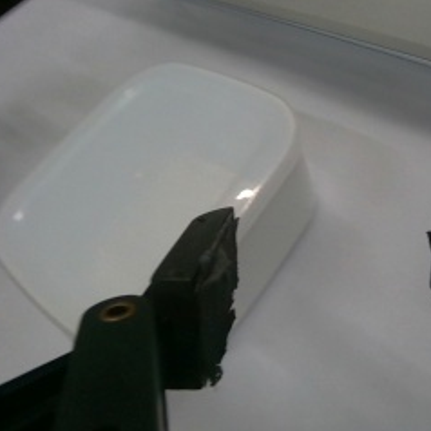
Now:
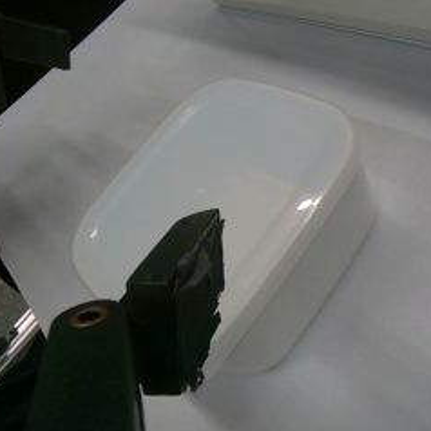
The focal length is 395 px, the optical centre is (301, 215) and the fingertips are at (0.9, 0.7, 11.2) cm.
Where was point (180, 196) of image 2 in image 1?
[116, 181]
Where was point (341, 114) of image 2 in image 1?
[284, 106]
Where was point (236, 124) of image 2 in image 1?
[177, 109]
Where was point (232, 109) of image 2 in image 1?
[174, 94]
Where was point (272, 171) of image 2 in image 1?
[213, 158]
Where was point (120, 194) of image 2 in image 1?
[49, 174]
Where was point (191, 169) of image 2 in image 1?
[128, 152]
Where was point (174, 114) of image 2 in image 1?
[113, 96]
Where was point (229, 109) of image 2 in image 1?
[171, 94]
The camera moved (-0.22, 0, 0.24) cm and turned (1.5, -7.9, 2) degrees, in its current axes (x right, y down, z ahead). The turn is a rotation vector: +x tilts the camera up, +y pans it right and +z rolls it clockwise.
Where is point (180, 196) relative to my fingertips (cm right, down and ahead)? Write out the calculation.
Match in image 1: (116, 181)
Lens distortion: small
Corrected for the turn = (116, 181) rotated by (-1.5, 7.9, -2) degrees = (178, 198)
Shift in x = 178 - 180 = -2 px, too small to triangulate
Estimated depth ~ 17.8 cm
Right of the camera = (x - centre x) * depth / focal length = (180 - 301) * 17.8 / 395 = -5.5 cm
Down from the camera = (y - centre y) * depth / focal length = (196 - 215) * 17.8 / 395 = -0.9 cm
Offset = (right, down, depth) - fingertips = (-5.5, -0.9, 17.8) - (0.9, 0.7, 11.2) = (-6.4, -1.6, 6.6) cm
Between the fingers? no
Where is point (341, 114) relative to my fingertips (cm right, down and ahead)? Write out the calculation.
Match in image 1: (284, 106)
Lens distortion: small
Corrected for the turn = (284, 106) rotated by (-1.5, 7.9, -2) degrees = (335, 116)
Shift in x = 335 - 341 = -6 px, too small to triangulate
Estimated depth ~ 16.4 cm
Right of the camera = (x - centre x) * depth / focal length = (341 - 301) * 16.4 / 395 = 1.7 cm
Down from the camera = (y - centre y) * depth / focal length = (114 - 215) * 16.4 / 395 = -4.2 cm
Offset = (right, down, depth) - fingertips = (1.7, -4.2, 16.4) - (0.9, 0.7, 11.2) = (0.8, -4.9, 5.2) cm
Between the fingers? no
